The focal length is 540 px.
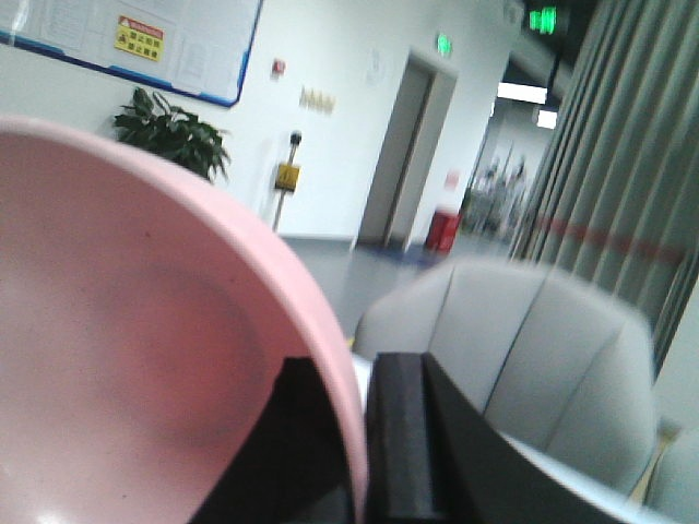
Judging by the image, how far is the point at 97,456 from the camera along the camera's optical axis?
14.8cm

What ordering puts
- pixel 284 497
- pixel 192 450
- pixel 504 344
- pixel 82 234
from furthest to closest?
pixel 504 344 > pixel 192 450 > pixel 82 234 > pixel 284 497

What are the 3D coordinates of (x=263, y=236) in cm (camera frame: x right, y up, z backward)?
(-1.6, 0.2, -10.2)

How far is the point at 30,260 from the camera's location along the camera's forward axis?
13.4 cm

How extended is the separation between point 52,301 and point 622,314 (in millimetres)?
895

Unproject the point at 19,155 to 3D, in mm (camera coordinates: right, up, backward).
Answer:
(-66, 19, -110)

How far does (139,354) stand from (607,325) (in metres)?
0.846

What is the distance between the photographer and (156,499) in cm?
14.6

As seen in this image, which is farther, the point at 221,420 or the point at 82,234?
the point at 221,420

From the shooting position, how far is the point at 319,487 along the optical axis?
7.3 centimetres

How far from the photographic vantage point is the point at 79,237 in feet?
0.431

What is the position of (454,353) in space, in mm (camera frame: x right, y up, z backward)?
(193, -185, -958)

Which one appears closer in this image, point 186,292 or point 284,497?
point 284,497

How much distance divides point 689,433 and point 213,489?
2.656 feet

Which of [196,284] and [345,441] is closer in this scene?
[345,441]

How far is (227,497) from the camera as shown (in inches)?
2.78

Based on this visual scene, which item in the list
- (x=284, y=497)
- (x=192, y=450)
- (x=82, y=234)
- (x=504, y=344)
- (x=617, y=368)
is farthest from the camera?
(x=504, y=344)

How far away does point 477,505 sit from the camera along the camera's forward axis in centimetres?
6.6

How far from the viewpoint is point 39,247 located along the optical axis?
5.22 inches

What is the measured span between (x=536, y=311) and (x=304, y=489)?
0.925 meters

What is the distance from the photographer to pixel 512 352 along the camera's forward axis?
93.5 cm

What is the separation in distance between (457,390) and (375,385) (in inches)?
0.61
